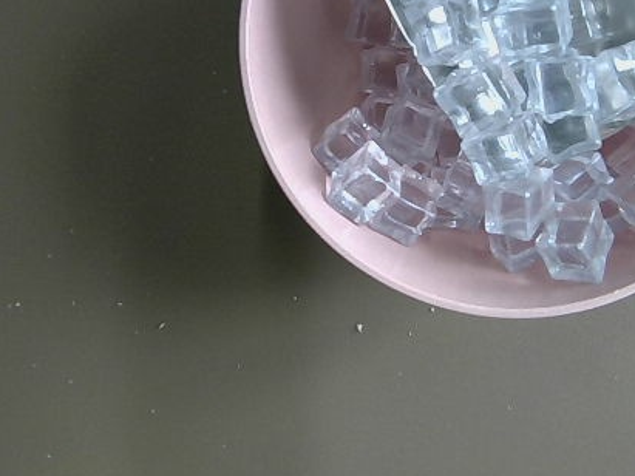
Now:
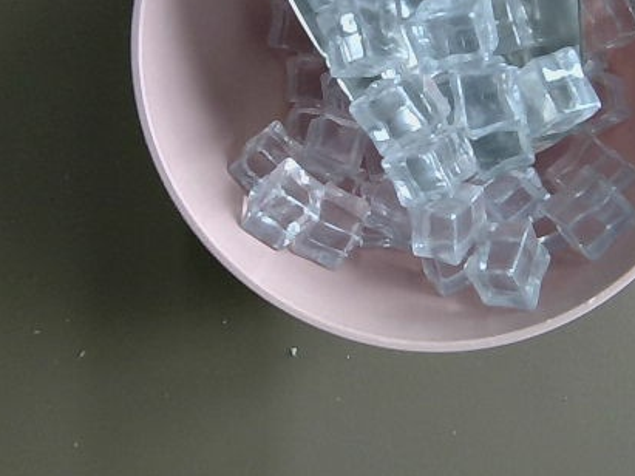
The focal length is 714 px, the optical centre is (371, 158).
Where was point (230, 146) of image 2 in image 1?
[313, 130]
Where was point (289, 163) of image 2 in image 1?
[371, 145]
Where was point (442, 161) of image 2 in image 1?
[519, 143]
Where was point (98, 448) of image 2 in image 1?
[173, 415]
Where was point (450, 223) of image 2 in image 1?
[523, 201]
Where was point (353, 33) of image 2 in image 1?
[441, 23]
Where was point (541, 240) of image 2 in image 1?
[605, 220]
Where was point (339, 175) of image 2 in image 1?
[414, 158]
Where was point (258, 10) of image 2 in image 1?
[338, 6]
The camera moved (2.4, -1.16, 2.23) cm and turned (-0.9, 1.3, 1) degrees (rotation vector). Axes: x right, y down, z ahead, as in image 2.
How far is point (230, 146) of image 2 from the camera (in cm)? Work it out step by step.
Same point in image 1: (313, 130)
Lens distortion: small
With the camera's turn undone = (313, 130) rotated by (0.9, -1.3, -1) degrees = (296, 120)
Shift in x = 296 - 230 = 66 px
Pixels from centre = 296 - 371 = -75 px
Depth = (focal length * move right - pixels from centre * move ahead) / shift = (714 * 2.4 - (-75) * 2.23) / 66 = (1713.6 - (-167.25)) / 66 = 1880.85 / 66 = 28.5 cm
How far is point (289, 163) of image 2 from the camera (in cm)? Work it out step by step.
Same point in image 1: (371, 145)
Lens distortion: small
With the camera's turn undone = (371, 145) rotated by (0.9, -1.3, -1) degrees = (354, 134)
Shift in x = 354 - 289 = 65 px
Pixels from centre = 354 - 371 = -17 px
Depth = (focal length * move right - pixels from centre * move ahead) / shift = (714 * 2.4 - (-17) * 2.23) / 65 = (1713.6 - (-37.91)) / 65 = 1751.51 / 65 = 26.9 cm
